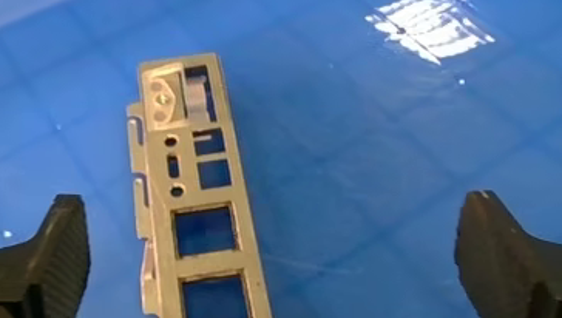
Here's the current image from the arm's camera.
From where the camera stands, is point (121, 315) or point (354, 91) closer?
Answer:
Point (121, 315).
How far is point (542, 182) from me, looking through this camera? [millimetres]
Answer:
The depth is 214mm.
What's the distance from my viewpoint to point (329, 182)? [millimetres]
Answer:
Approximately 217mm.
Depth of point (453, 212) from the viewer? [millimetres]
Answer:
208mm.
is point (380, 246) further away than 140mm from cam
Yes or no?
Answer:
Yes.
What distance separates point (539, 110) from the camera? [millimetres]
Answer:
About 231mm.
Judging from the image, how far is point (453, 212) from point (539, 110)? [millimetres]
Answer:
The distance is about 52mm.
